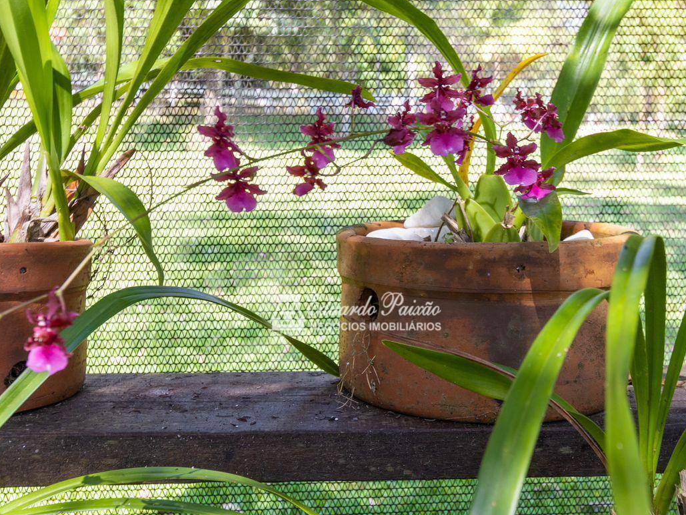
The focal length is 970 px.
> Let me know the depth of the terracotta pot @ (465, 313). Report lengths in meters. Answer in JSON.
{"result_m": 0.630}
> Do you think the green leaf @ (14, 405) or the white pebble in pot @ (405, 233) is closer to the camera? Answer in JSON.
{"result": "green leaf"}
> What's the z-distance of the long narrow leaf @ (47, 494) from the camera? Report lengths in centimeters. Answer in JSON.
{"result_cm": 52.5}
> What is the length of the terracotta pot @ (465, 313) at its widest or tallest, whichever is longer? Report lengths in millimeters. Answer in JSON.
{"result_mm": 175}
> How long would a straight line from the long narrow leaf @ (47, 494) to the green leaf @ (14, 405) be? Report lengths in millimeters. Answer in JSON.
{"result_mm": 59}
